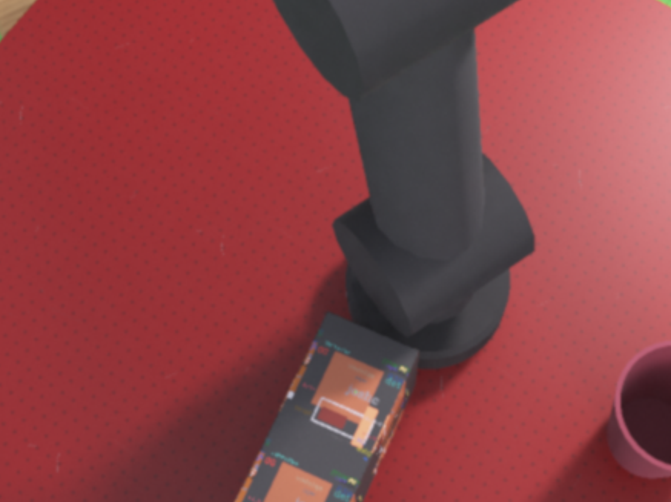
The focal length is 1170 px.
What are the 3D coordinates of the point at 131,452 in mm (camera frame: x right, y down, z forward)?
(-138, 136, 792)

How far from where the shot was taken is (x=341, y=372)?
0.712m

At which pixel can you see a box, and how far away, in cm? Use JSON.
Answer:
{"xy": [317, 464], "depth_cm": 69.3}

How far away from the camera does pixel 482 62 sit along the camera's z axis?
88.5cm

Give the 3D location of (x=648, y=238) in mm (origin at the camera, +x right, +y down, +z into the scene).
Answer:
(224, -9, 831)

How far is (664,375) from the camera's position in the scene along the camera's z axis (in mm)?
751

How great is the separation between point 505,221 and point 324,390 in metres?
0.149

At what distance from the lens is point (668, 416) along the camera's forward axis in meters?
0.782

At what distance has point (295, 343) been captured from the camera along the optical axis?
814 millimetres

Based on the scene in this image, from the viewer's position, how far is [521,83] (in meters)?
0.878

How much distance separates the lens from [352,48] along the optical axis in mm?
469

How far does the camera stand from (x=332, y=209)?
84.8 centimetres

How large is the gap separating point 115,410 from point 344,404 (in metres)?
0.184
